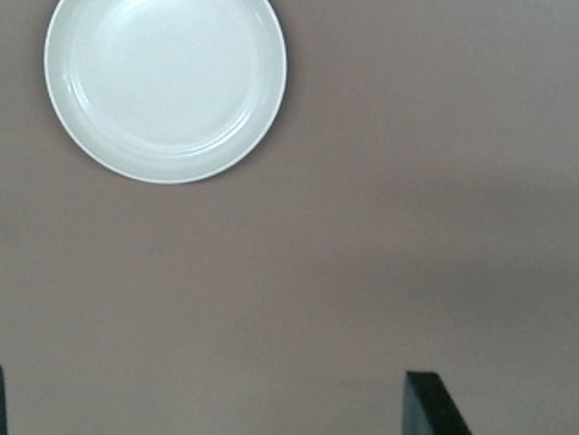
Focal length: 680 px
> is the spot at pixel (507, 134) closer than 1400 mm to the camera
Yes
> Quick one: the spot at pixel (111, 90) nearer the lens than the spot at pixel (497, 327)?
Yes
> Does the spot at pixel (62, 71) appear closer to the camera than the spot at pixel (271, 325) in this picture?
Yes
